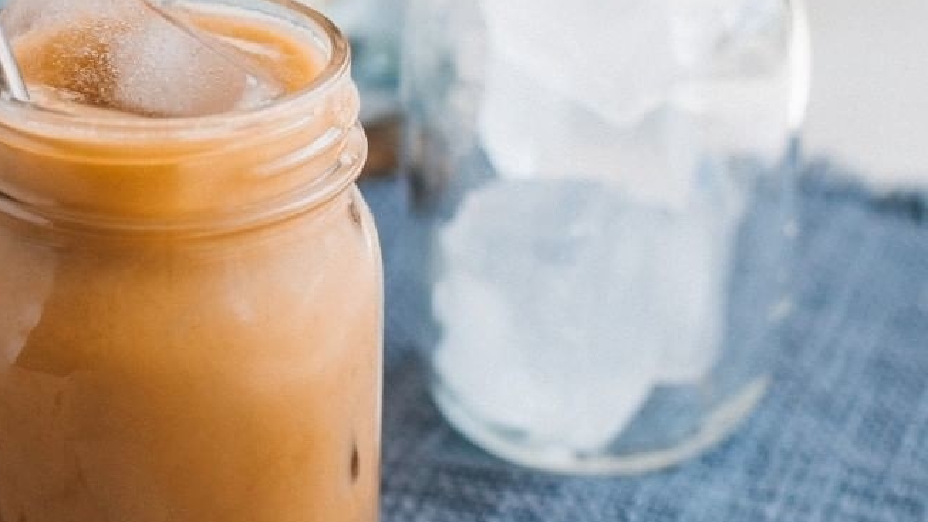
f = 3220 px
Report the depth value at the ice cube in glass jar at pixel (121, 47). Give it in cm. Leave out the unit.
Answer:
58.9
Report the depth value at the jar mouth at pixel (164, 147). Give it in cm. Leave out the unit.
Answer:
56.8
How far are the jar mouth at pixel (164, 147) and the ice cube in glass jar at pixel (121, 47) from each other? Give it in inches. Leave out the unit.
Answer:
1.2
